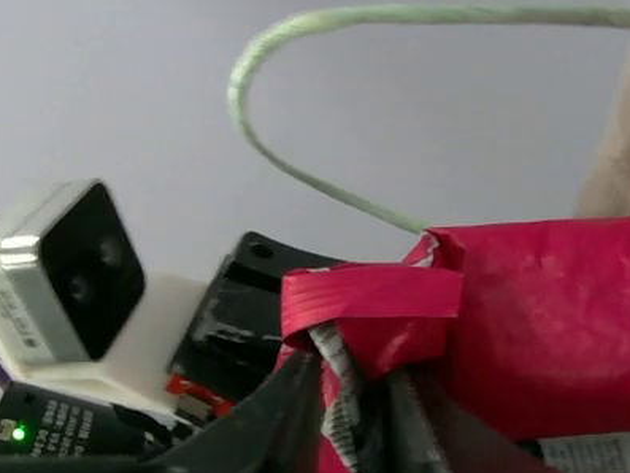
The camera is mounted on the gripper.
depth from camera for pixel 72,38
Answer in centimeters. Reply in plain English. The estimated depth of pixel 72,38 from the camera is 45 centimeters.
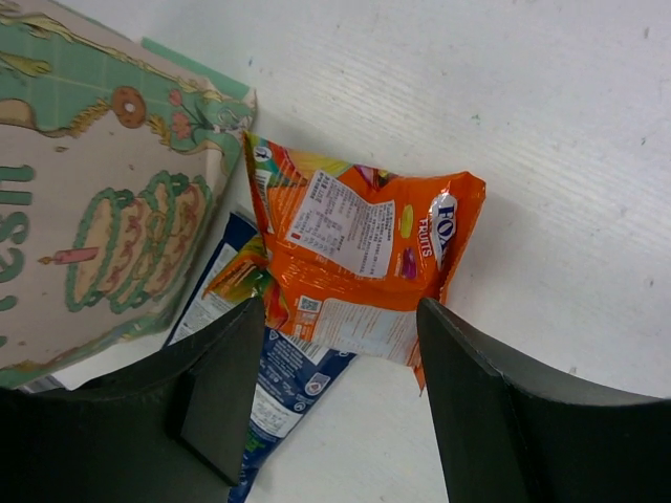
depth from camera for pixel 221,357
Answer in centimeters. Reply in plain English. The estimated depth of pixel 221,357 from the camera is 10 centimeters.
